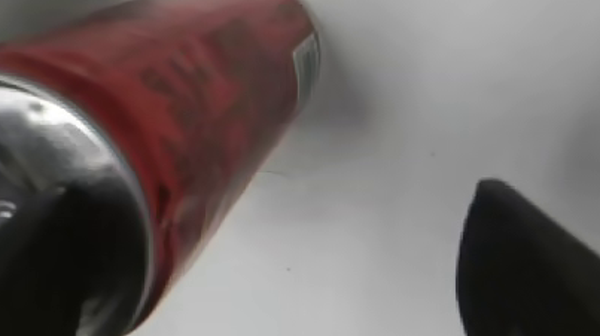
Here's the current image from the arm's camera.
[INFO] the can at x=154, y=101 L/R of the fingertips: Left.
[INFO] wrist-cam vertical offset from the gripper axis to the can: 2.1 centimeters up.
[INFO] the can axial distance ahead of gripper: 1.4 centimeters.
